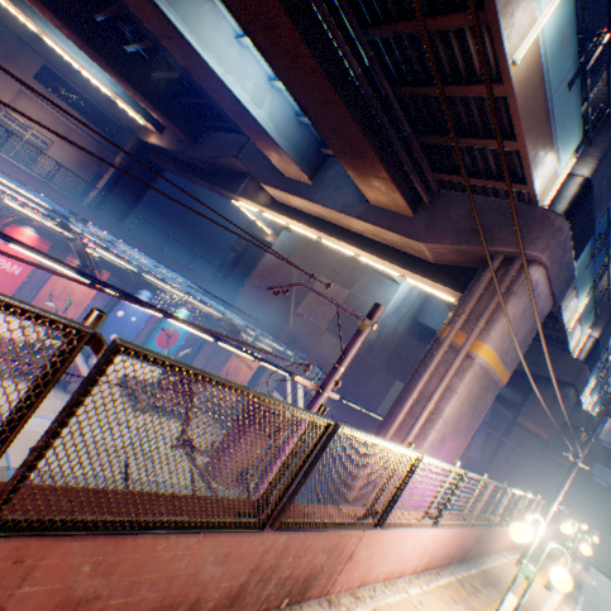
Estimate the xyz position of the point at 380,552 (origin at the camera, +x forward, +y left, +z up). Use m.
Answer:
(6.54, -1.16, -3.75)

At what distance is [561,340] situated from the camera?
70.1ft

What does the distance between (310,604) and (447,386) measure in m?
7.20

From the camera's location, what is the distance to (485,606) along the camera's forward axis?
918 cm

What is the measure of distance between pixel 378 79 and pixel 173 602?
10.5 metres

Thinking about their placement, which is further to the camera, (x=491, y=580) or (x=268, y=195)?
(x=268, y=195)

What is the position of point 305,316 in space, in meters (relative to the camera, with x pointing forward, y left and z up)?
(27.82, -0.06, -0.65)

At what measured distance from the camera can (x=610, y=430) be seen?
35.9 metres

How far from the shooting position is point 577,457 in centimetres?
1335

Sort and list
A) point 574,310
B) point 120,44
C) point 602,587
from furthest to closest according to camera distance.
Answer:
1. point 602,587
2. point 120,44
3. point 574,310

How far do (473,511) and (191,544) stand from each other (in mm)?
8233

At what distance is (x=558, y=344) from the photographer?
21311 millimetres

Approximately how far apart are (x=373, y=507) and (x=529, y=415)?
64.5 ft

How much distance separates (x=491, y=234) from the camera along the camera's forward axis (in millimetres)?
11533

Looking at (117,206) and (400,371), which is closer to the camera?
(400,371)

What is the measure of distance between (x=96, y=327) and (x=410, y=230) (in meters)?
12.1

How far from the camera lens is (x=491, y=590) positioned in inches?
412

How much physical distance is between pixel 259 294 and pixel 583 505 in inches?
1272

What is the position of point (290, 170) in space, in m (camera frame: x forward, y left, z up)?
(17.20, 0.64, 5.95)

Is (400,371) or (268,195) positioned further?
(400,371)

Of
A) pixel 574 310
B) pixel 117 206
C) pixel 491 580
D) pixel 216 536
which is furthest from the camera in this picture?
pixel 117 206

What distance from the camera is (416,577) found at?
8.24 m

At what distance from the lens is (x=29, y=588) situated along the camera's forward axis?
2657 mm
